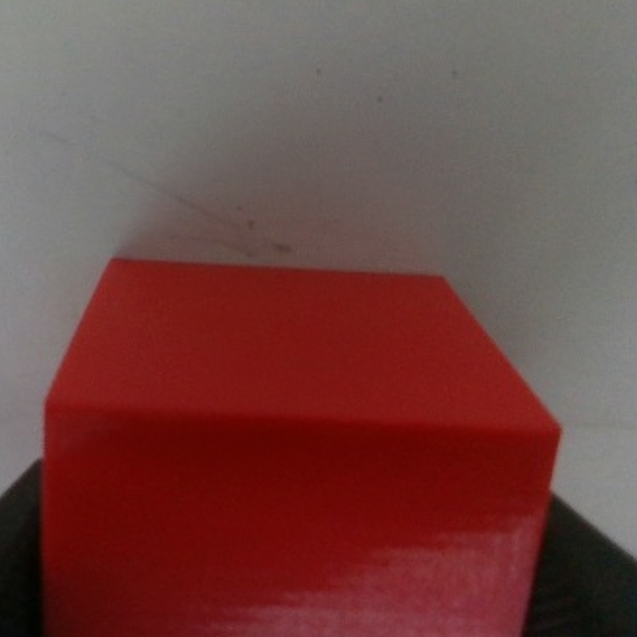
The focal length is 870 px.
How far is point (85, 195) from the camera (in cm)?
12.2
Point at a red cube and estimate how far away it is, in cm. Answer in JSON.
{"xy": [298, 423], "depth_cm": 8.1}
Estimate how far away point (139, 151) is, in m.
0.120
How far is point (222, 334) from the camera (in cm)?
9.8
